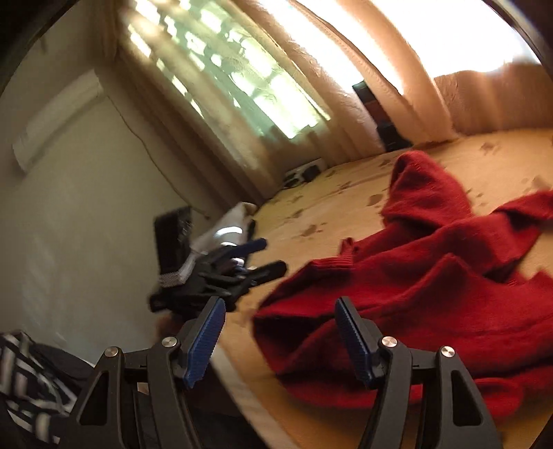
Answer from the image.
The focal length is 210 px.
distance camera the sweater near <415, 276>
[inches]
5.6 in

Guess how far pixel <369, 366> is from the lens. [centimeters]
6.3 cm

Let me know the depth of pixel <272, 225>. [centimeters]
66.8 cm

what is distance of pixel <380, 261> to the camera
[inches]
6.5 in

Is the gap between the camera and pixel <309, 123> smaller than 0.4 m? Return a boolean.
false

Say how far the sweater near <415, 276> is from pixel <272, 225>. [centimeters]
54.8 cm

